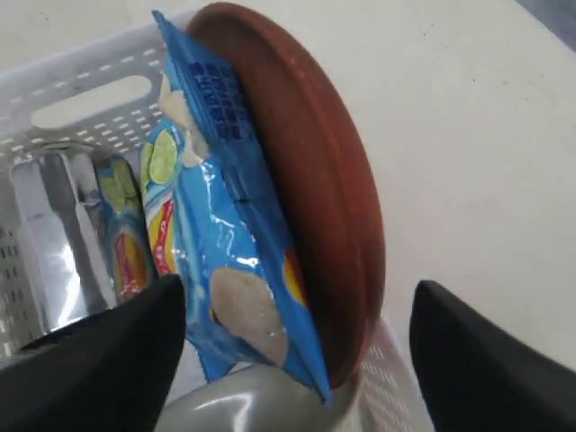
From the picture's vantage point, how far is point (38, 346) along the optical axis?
0.602 ft

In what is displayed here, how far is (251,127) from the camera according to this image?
0.538 ft

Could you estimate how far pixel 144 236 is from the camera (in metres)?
0.204

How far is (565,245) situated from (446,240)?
6.4cm

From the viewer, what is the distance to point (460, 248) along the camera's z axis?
0.802 ft

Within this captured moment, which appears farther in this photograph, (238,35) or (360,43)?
(360,43)

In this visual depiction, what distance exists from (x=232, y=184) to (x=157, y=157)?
3.32 inches

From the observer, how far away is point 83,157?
202 mm

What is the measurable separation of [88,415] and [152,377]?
28mm

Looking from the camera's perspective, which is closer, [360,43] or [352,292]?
[352,292]

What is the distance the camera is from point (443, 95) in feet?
0.877

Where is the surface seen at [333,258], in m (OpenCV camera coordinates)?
(0.014, 0.018, 0.132)

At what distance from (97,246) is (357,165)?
126mm

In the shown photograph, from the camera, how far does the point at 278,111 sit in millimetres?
143

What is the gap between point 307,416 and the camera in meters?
0.218

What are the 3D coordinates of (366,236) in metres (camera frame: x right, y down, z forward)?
(0.022, 0.010, 0.121)

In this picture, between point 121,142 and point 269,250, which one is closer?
point 269,250

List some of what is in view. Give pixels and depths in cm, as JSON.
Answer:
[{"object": "on-edge reddish-brown plate", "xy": [315, 171], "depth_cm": 13.1}]
